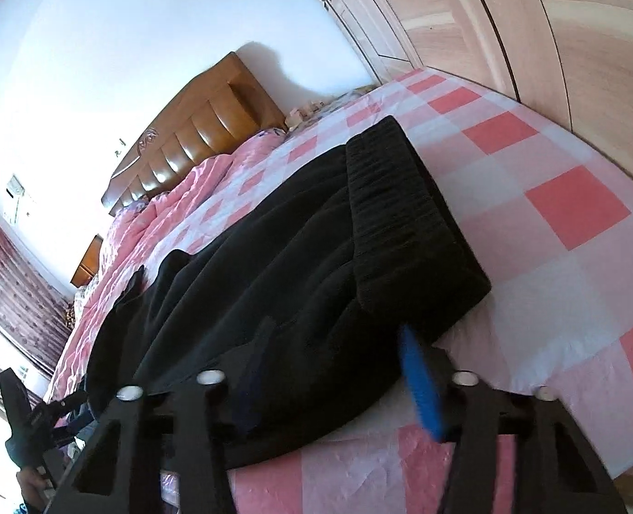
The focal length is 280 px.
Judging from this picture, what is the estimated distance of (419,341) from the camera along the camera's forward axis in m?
0.095

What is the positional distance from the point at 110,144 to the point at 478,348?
266.3 centimetres

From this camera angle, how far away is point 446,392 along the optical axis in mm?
68

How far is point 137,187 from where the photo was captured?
75.24 inches

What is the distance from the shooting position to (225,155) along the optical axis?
145.8 cm

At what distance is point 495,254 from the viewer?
13.8 cm

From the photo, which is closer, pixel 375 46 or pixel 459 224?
pixel 459 224

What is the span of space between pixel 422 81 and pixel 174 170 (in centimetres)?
188.1

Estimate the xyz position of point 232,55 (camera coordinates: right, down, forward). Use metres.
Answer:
(-0.543, -1.238, 1.366)

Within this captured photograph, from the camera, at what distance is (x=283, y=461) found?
5.28 inches

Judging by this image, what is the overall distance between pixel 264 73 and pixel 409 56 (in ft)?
4.451

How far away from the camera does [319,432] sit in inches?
5.13

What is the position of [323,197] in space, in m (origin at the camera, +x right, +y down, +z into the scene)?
(0.006, -0.051, 0.239)

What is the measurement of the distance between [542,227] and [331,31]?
178.5 centimetres

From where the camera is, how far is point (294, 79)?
153.2 centimetres

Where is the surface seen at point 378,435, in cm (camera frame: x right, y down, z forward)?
(2.9, 8.8, 11.7)

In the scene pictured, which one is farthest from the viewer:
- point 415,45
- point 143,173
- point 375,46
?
point 143,173

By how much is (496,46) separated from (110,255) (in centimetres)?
209.8

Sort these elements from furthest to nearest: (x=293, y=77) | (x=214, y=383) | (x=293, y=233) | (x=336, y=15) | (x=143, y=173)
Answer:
(x=143, y=173) → (x=293, y=77) → (x=336, y=15) → (x=293, y=233) → (x=214, y=383)

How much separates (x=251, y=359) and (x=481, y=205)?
6.55 inches

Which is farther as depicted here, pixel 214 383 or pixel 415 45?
pixel 415 45

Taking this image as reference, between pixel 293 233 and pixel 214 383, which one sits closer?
pixel 214 383

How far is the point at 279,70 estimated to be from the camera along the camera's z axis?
148.7 cm
